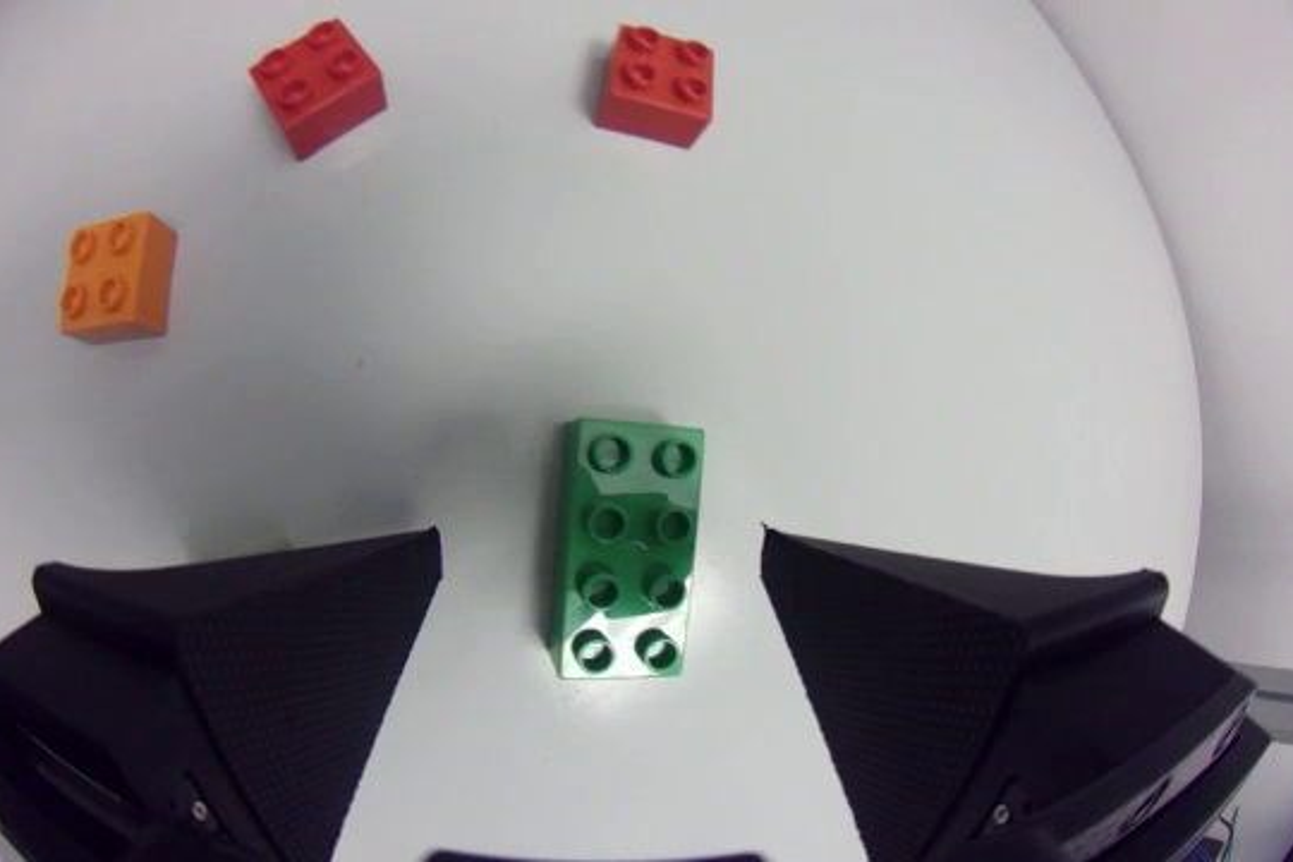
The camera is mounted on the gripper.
the dark green brick width (real): 3.2 centimetres
